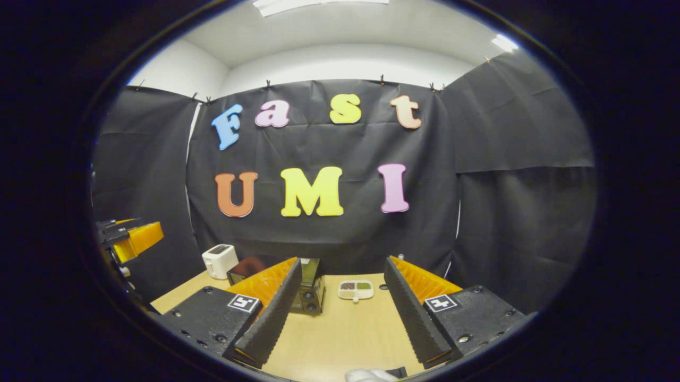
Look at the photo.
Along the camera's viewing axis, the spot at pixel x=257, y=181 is 0.905 m out.
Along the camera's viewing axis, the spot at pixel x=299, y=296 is 0.449 m out.
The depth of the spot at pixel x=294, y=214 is 0.906 m.
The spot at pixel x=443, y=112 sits 0.937 m from the camera.
